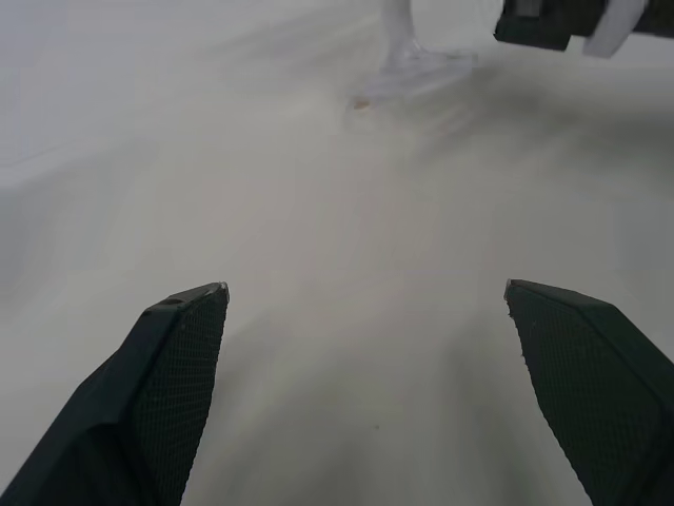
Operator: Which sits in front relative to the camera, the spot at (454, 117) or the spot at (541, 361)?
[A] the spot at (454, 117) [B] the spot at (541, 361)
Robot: B
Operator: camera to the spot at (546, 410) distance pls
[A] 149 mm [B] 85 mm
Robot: B
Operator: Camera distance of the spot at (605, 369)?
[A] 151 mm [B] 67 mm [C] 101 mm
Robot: B
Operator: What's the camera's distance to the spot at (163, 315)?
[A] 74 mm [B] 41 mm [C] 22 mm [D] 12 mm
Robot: A
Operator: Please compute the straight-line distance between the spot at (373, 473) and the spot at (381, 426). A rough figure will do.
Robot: 11 mm
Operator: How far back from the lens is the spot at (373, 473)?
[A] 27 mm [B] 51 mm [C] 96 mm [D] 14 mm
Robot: C
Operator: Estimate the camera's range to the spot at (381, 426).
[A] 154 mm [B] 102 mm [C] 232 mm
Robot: B
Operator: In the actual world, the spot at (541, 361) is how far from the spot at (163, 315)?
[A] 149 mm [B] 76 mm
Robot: B
